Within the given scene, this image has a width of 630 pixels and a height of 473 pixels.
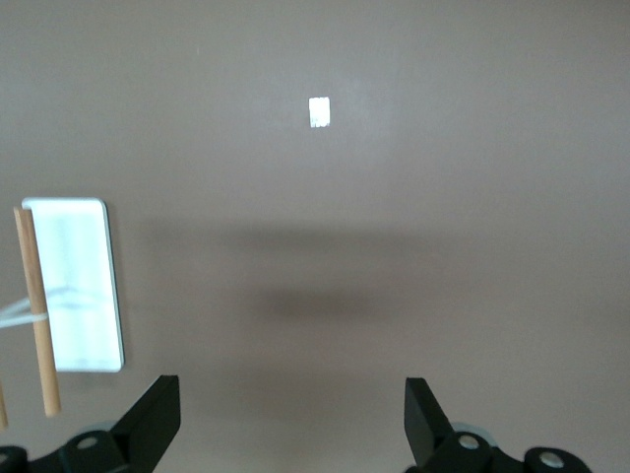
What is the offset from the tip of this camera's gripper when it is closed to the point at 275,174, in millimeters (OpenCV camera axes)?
(-43, -145, 313)

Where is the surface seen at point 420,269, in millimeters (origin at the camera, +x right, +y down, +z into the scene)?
(134, 37, 497)

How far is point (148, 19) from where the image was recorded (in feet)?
1.460

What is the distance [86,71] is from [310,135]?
0.930ft

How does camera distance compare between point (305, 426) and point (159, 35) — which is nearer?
point (159, 35)

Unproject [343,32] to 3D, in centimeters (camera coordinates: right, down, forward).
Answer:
(2.9, -24.3, 44.1)

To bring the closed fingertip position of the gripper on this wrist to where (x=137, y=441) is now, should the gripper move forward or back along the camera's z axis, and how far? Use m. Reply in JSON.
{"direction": "back", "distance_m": 0.048}

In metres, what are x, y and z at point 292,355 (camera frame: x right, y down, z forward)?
(-0.035, 0.158, 0.528)

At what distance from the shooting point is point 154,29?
0.447m

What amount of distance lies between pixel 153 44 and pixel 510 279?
53.2 cm

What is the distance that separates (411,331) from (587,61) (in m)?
0.386

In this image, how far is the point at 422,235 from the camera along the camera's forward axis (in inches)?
19.17

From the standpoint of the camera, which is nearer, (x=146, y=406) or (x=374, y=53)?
(x=146, y=406)

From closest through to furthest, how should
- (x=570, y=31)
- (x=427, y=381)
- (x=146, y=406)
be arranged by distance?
(x=146, y=406)
(x=570, y=31)
(x=427, y=381)

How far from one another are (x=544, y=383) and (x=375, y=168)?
1.248 ft

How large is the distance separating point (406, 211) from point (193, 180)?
0.272 metres

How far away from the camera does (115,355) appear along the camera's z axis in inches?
20.81

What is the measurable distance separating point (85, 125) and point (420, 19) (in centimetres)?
42.6

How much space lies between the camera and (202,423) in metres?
0.555

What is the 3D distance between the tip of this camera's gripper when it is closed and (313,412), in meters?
0.423

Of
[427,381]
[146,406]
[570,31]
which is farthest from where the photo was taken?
[427,381]

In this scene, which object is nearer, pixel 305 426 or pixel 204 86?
pixel 204 86

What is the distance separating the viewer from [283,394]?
1.773ft

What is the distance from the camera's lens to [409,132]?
18.18 inches

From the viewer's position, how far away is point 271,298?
511mm

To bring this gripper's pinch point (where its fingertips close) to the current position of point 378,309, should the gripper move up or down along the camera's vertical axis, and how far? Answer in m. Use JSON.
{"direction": "down", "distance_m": 0.030}

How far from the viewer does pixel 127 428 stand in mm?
114
